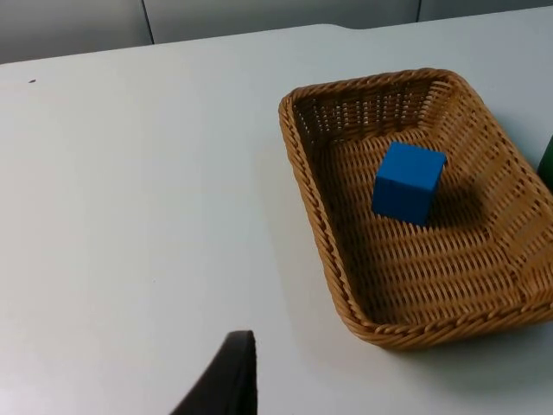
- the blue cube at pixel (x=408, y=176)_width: 2.0in
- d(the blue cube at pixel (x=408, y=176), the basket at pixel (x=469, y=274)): 4.0in
